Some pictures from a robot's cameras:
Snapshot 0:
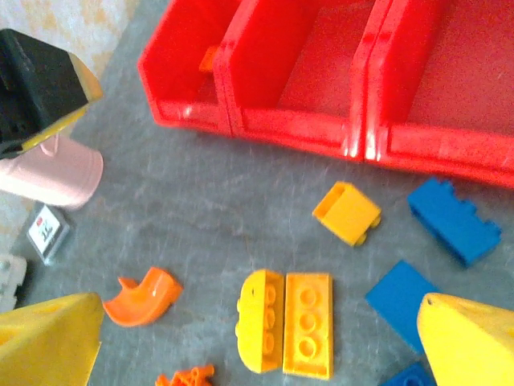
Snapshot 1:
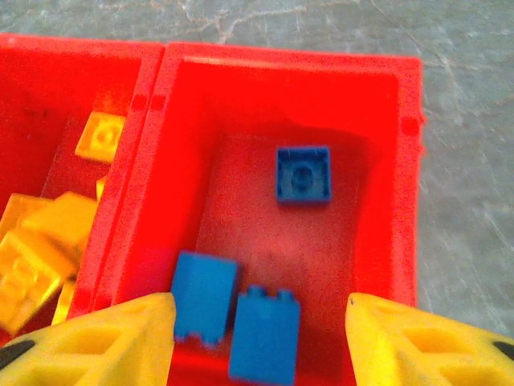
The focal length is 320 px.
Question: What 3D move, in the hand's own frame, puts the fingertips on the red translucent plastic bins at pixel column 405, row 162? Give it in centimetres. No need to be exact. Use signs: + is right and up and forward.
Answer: [+6, +3, +5]

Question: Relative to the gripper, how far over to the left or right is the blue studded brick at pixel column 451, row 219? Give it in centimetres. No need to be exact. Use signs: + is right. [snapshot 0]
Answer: +11

